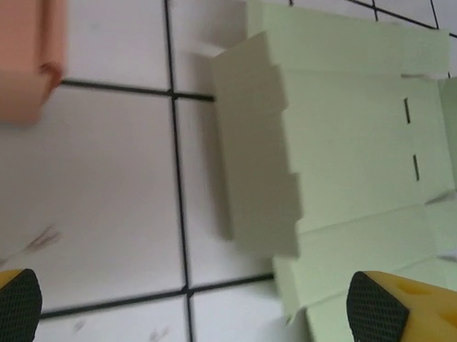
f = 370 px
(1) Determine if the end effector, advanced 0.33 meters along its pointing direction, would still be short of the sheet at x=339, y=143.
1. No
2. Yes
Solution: 1.
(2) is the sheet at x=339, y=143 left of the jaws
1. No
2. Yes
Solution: 1.
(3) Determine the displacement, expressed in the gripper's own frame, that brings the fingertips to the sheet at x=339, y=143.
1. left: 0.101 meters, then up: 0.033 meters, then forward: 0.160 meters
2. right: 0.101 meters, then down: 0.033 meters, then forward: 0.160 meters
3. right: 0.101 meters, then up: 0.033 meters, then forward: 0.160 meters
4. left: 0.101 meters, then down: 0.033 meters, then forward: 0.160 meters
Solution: 2.
